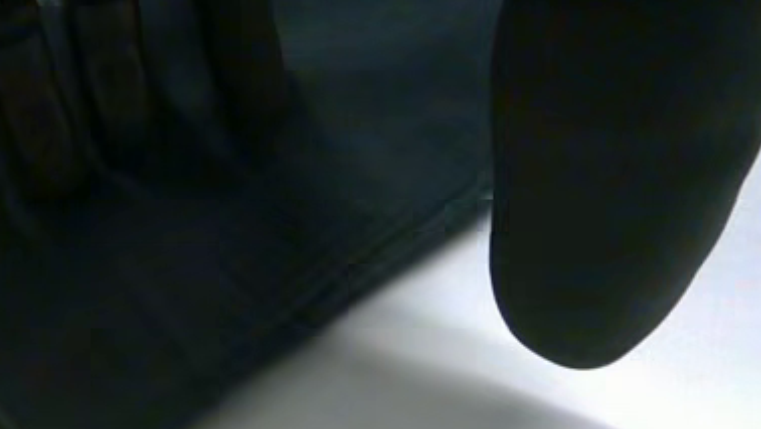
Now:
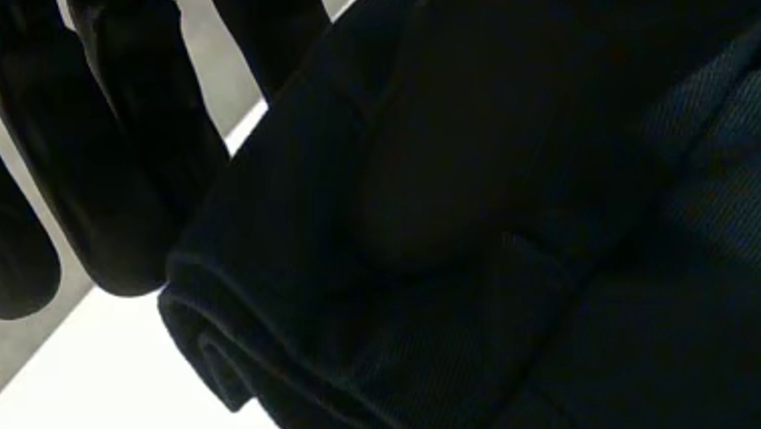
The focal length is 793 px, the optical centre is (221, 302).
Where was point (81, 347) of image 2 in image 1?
out of view
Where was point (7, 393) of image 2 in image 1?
out of view
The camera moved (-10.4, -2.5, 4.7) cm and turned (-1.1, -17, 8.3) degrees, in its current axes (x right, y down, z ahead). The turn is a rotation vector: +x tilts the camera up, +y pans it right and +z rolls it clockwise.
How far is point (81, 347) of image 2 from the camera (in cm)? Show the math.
Match in image 1: out of view, so can't triangulate
Estimated depth ≈ 55.4 cm
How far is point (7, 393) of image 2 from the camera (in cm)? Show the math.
Match in image 1: out of view, so can't triangulate
Estimated depth ≈ 60.8 cm
